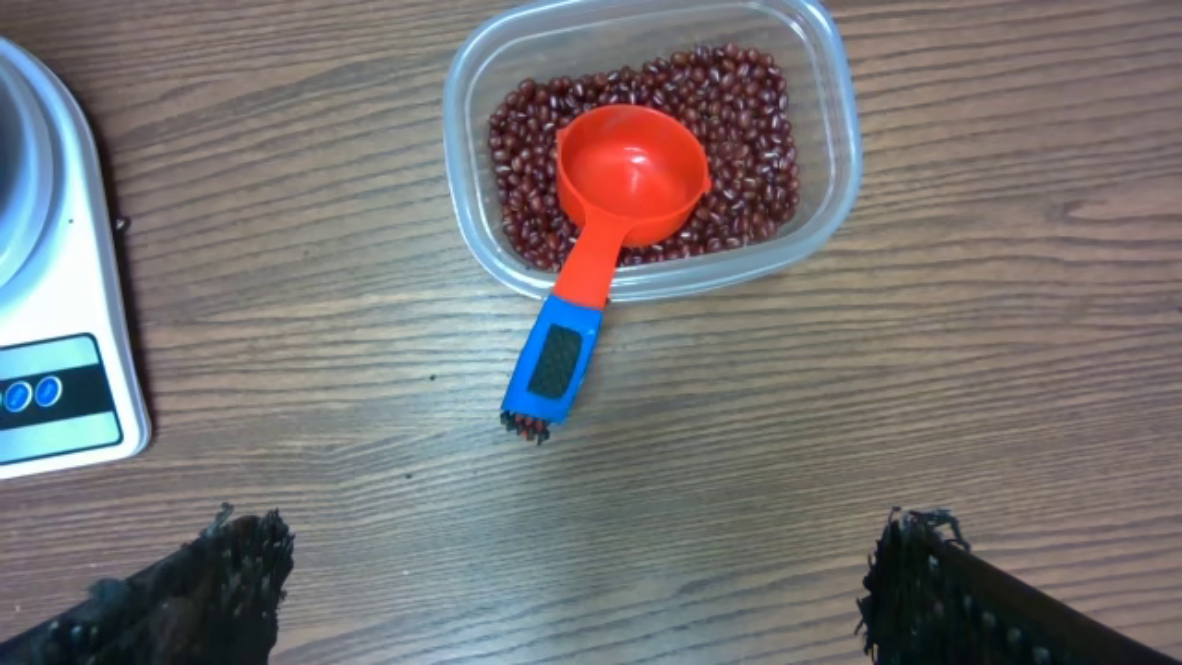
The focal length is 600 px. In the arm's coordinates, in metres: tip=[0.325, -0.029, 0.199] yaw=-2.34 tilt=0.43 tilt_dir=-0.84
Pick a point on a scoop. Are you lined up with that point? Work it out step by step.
Scoop: pixel (634, 172)
Where the gripper would land: (575, 397)
Offset right in the picture ≈ 0.026 m
Offset up in the picture ≈ 0.106 m
Picture right, in the arm's axes = (cos(yaw), sin(yaw)) = (cos(-2.34), sin(-2.34)) = (-0.696, -0.718)
Picture up, in the arm's axes = (-sin(yaw), cos(yaw)) = (0.718, -0.696)
Move = offset right × picture right + offset up × picture up = 0.026 × (-0.696, -0.718) + 0.106 × (0.718, -0.696) = (0.058, -0.092) m
Goal = tip + move = (0.325, -0.029) + (0.058, -0.092) = (0.383, -0.121) m
Distance to move = √(0.058² + (-0.092)²) = 0.109 m
Lined up (within 0.02 m)? 0.109 ≥ 0.02, so no
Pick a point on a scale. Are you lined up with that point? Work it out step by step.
Scale: pixel (76, 423)
Where the gripper would land: (575, 397)
Offset right in the picture ≈ -0.240 m
Offset up in the picture ≈ -0.011 m
Picture right, in the arm's axes = (cos(yaw), sin(yaw)) = (cos(-2.34), sin(-2.34)) = (-0.696, -0.718)
Picture up, in the arm's axes = (-sin(yaw), cos(yaw)) = (0.718, -0.696)
Move = offset right × picture right + offset up × picture up = -0.240 × (-0.696, -0.718) + (-0.011) × (0.718, -0.696) = (0.159, 0.180) m
Goal = tip + move = (0.325, -0.029) + (0.159, 0.180) = (0.484, 0.151) m
Distance to move = √(0.159² + 0.180²) = 0.240 m
Lined up (within 0.02 m)? 0.240 ≥ 0.02, so no
